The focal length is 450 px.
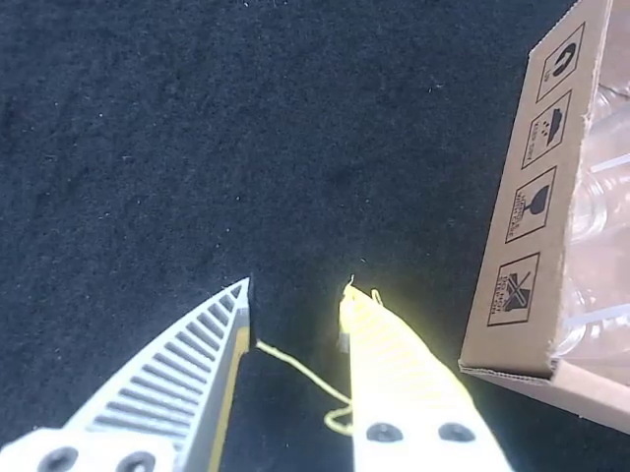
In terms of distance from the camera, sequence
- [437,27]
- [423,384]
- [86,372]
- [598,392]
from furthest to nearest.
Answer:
1. [437,27]
2. [86,372]
3. [598,392]
4. [423,384]

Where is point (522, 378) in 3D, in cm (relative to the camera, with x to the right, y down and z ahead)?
(6.2, 4.2, 12.8)

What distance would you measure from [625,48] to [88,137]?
21.3 cm

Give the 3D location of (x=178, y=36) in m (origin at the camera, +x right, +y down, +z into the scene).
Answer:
(-0.052, -0.081, 0.189)

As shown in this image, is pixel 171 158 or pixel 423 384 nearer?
pixel 423 384

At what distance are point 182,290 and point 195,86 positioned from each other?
0.084 m

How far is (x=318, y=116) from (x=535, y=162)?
0.278 feet

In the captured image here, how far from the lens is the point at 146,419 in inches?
3.17

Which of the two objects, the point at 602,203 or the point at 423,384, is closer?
the point at 423,384

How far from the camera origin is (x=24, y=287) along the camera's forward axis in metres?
0.153

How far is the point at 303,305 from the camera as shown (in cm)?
16.4

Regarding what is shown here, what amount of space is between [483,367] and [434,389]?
0.221ft

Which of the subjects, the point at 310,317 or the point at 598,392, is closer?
the point at 598,392

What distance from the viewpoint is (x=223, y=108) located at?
0.182 meters

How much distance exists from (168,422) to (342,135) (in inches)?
5.31

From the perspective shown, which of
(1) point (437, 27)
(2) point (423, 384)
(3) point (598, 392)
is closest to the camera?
(2) point (423, 384)

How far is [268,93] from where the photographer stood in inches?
7.36

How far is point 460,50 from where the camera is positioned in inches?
8.14

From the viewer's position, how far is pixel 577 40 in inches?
6.44

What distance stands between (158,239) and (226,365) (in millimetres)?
75

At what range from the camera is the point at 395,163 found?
0.608ft

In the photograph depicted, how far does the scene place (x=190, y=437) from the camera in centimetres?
7.8

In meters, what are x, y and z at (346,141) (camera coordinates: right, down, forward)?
(0.018, -0.037, 0.185)
